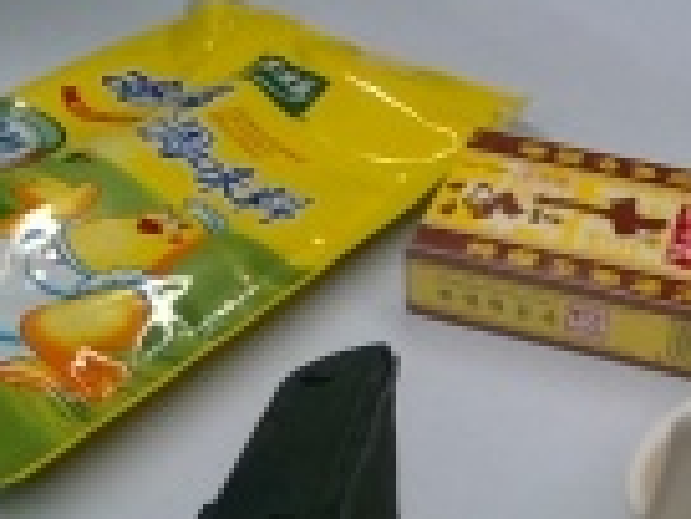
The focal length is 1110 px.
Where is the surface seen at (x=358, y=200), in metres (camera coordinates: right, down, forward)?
(0.005, -0.017, 0.328)

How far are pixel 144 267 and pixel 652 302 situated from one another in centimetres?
13.2

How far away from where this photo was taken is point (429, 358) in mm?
292

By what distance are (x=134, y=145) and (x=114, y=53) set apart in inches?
2.94

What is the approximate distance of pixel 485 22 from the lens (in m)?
0.423

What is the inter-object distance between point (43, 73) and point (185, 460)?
16.9cm

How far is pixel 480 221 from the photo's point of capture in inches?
11.69

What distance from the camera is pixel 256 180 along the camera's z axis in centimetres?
33.8

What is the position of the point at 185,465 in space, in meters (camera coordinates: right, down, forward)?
(-0.037, 0.050, 0.270)

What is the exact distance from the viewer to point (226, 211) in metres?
0.324

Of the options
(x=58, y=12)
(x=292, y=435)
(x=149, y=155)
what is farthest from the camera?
(x=58, y=12)

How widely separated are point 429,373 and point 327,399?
196mm

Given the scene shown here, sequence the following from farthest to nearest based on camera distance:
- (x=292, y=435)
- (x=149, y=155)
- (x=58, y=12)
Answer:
(x=58, y=12) → (x=149, y=155) → (x=292, y=435)

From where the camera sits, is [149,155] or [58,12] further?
[58,12]

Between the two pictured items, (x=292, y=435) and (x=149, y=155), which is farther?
(x=149, y=155)

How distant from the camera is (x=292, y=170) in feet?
1.120

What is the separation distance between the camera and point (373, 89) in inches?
14.50

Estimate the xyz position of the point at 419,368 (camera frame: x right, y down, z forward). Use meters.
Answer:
(0.020, 0.029, 0.289)

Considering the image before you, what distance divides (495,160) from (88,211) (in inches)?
4.46

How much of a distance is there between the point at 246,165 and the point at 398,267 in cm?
5.8

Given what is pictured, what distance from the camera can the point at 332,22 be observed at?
0.427 meters

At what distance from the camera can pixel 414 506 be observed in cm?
25.5
